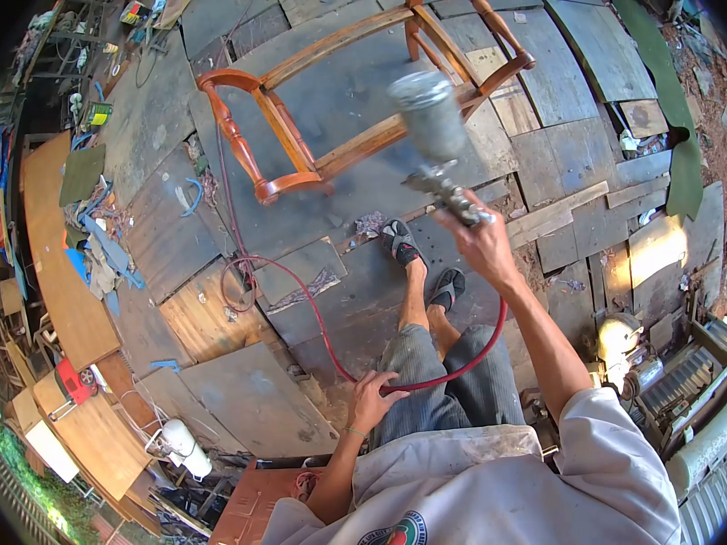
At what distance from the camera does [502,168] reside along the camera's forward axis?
3.158 ft

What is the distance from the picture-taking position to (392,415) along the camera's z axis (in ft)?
1.666

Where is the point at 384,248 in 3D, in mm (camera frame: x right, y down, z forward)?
(81, -92, 1052)

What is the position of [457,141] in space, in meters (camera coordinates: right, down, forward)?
(0.118, -0.168, 0.311)

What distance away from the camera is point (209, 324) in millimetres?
1359

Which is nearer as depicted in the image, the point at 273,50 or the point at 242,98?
the point at 273,50

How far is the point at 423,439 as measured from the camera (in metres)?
0.425

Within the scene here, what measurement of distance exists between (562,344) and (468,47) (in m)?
1.223

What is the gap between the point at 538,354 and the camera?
307 millimetres

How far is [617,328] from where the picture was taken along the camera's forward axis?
0.887 m

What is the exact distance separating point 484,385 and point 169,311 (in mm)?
1655

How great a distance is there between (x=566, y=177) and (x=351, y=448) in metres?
1.275

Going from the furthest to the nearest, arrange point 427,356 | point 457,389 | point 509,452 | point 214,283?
point 214,283
point 427,356
point 457,389
point 509,452

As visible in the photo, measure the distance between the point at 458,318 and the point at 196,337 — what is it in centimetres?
143.1

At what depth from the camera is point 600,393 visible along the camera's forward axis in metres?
0.225

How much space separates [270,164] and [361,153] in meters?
0.612

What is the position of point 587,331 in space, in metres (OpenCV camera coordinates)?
(1.223, 0.319, 1.129)

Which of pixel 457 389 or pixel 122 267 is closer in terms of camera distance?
pixel 457 389

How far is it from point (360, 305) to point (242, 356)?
657mm

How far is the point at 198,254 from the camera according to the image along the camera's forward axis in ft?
3.997

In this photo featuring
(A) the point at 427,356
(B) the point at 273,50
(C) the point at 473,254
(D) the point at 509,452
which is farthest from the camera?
(B) the point at 273,50

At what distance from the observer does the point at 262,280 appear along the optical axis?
1.185 metres

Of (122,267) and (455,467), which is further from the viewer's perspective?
(122,267)
